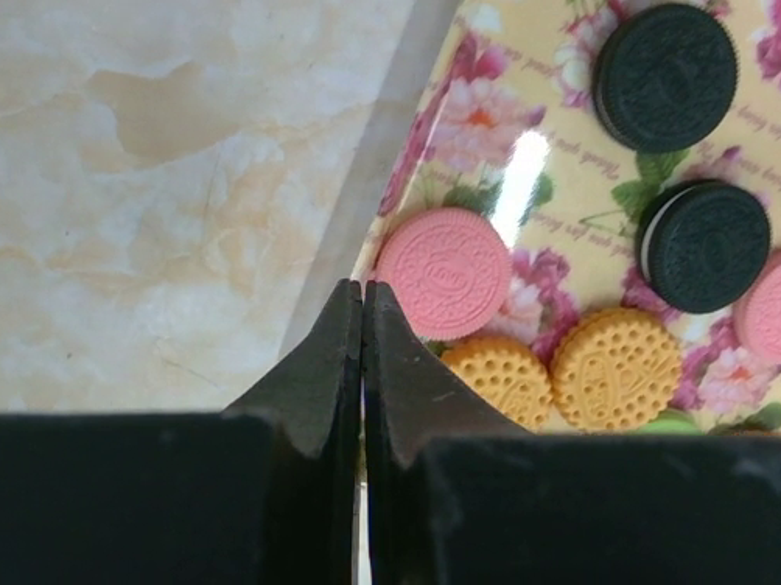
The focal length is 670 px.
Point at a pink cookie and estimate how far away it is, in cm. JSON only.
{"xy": [442, 265], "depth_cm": 21.6}
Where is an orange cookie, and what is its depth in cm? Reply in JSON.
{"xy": [616, 366], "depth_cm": 23.3}
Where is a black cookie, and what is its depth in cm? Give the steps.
Position in the image: (666, 59)
Opposite edges: (610, 134), (720, 24)
Size in pixels = √((720 − 610)² + (134 − 24)²) = 156 px
Actual size ≈ 4.6 cm
Distance from the camera = focal length × actual size / size in pixels = 670 × 4.6 / 156 = 19.8 cm
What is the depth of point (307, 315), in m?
0.22
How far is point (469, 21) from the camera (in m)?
0.20
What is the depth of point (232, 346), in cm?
22.0
